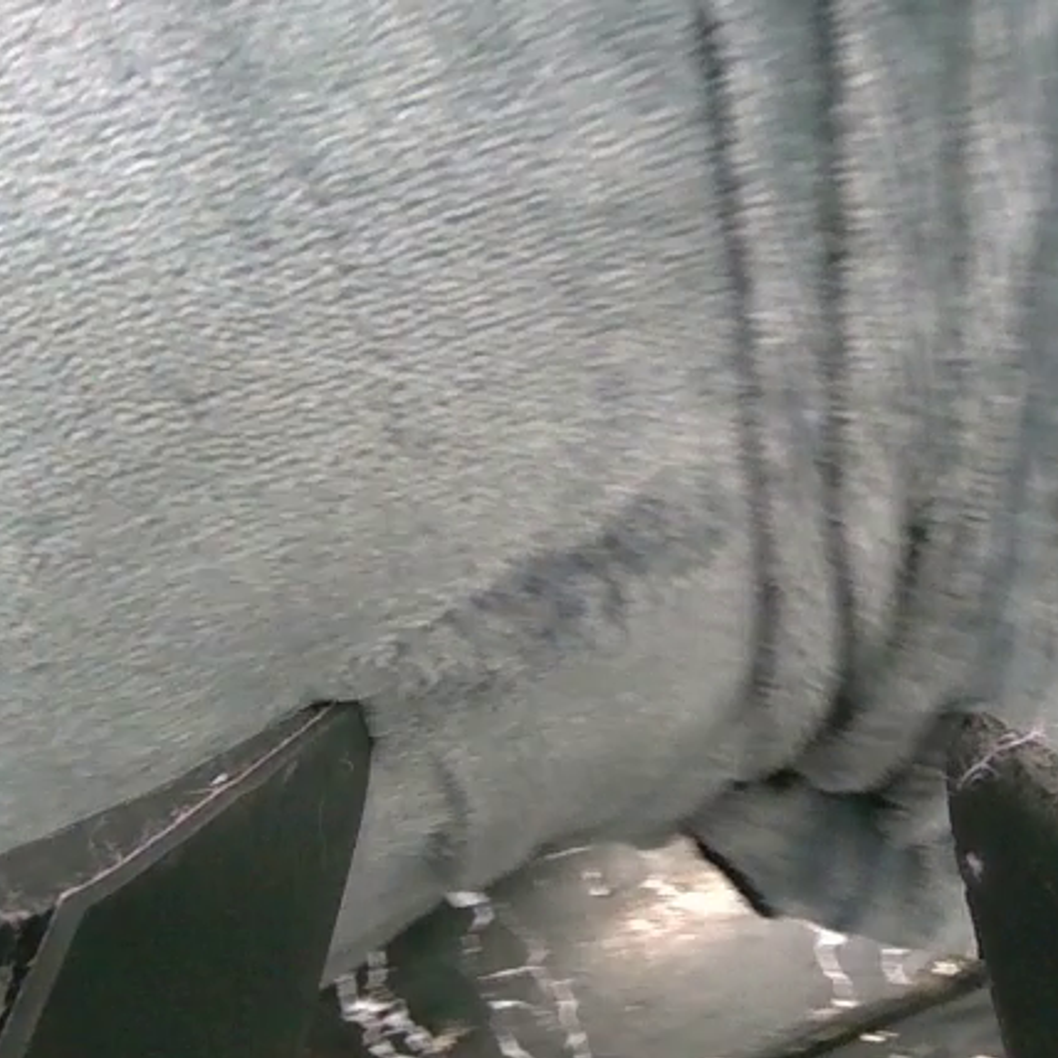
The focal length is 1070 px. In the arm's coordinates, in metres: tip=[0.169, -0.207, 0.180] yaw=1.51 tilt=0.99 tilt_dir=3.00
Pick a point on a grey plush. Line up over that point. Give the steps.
Grey plush: pixel (629, 384)
Spot straight below the gripper: (644, 730)
Error right in the image ≈ -0.006 m
Error up in the image ≈ 0.044 m
Image right, in the arm's axes = (cos(yaw), sin(yaw)) = (cos(1.51), sin(1.51)) = (0.061, 0.998)
Image up, in the arm's axes = (-sin(yaw), cos(yaw)) = (-0.998, 0.061)
Move = error right · image right + error up · image up = -0.006 · (0.061, 0.998) + 0.044 · (-0.998, 0.061) = (-0.044, -0.003) m
Target = tip + move = (0.169, -0.207) + (-0.044, -0.003) = (0.125, -0.210) m
Length of the move = √((-0.044)² + (-0.003)²) = 0.044 m
Lined up already (within 0.02 m)? 0.044 ≥ 0.02, so no
